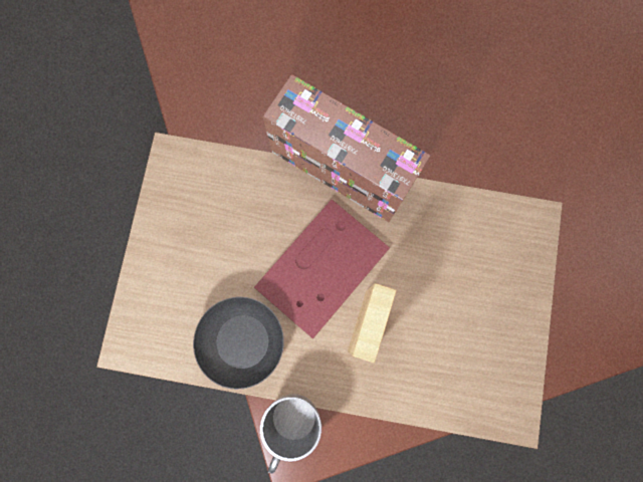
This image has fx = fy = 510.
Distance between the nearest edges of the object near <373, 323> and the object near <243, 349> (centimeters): 9.0
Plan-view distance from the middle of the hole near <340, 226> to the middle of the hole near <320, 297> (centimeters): 11.2
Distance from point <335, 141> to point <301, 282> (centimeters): 21.9
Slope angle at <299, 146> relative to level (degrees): 90
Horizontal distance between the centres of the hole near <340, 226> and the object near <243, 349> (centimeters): 22.4
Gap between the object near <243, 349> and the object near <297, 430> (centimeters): 3.0
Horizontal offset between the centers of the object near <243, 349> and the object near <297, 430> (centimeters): 13.1
